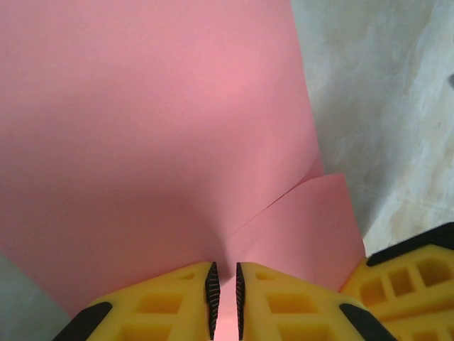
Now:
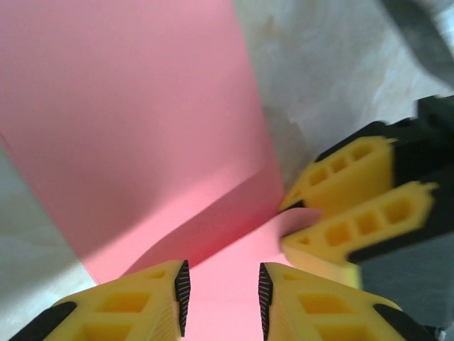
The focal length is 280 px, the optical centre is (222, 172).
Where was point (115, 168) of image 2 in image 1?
[35, 151]
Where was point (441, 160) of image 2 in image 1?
out of view
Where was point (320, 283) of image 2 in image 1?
on the gripper
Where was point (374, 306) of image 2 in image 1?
on the gripper
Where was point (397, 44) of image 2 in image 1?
out of view
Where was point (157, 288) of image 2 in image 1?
on the gripper
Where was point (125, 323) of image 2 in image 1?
on the gripper
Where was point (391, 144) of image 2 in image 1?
out of view
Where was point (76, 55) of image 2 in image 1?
out of view
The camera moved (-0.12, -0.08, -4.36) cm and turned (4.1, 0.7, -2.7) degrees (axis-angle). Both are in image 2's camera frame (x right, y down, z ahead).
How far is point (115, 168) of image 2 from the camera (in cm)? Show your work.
Match in image 1: (35, 151)
Lens distortion: small
Without the rotation = (35, 151) rotated by (-4.1, -0.7, 2.7) degrees = (31, 162)
Parallax in x = 31 - 115 = -84 px
Pixels from centre = 31 - 222 = -191 px
Depth = (focal length * move right - pixels from centre * move ahead) / parallax = (280 * (-0.12) - (-191) * (-4.36)) / (-84) = (-33.6 - 832.76) / (-84) = -866.36 / (-84) = 10.3 cm
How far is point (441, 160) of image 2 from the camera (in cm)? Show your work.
Match in image 1: out of view, so can't triangulate
Depth by eye ≈ 12.2 cm
